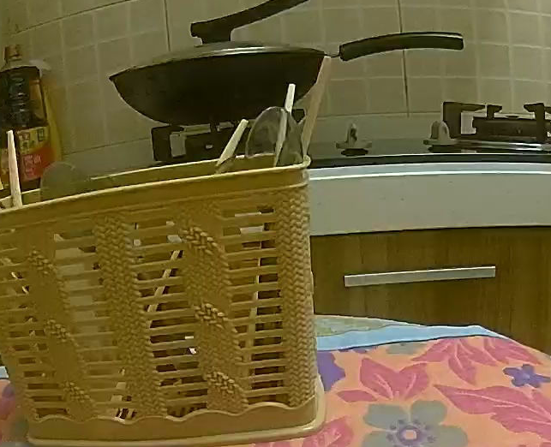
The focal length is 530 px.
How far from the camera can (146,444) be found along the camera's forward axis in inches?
10.58

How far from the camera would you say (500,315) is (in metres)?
0.48

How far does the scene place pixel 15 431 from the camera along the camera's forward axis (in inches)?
11.66

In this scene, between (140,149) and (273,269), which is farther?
(140,149)

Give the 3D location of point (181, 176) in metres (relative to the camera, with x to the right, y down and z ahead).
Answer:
(-0.055, -0.029, 0.309)

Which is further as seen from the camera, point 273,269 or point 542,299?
point 542,299

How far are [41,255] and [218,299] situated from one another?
94mm

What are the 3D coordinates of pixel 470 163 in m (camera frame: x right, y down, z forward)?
(0.192, -0.067, 0.504)

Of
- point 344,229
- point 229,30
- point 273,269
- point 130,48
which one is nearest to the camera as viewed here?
point 273,269

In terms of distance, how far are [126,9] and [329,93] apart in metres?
0.45

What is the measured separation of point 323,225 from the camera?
460mm

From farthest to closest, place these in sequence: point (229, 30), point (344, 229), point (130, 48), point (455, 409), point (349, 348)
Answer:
point (130, 48)
point (229, 30)
point (344, 229)
point (349, 348)
point (455, 409)

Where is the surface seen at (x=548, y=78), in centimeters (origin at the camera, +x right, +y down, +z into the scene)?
(55.6, -33.6, 97.8)

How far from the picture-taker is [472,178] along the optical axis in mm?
442

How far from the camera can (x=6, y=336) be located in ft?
0.87

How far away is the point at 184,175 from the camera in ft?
1.01

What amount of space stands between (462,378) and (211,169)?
0.660 feet

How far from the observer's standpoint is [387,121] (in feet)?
3.34

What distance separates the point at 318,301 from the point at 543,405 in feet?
0.80

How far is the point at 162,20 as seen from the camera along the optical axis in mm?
997

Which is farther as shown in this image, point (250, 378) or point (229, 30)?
point (229, 30)

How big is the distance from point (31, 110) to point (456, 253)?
808 millimetres

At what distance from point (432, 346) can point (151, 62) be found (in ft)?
1.62
